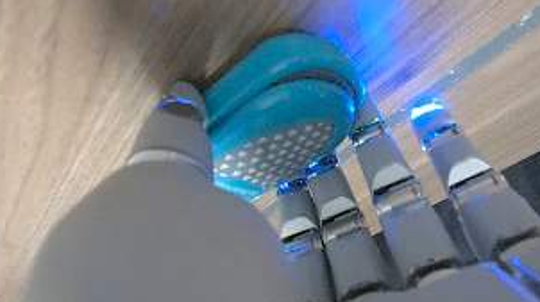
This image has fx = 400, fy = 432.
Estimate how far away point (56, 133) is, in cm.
15.0
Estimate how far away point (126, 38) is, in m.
0.121
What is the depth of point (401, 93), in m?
0.205
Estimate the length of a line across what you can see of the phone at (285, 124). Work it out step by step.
True span ≈ 4.3 cm
Edge pixels: (241, 61), (312, 162)
Span in pixels = √((312 − 241)² + (162 − 61)²) = 123 px
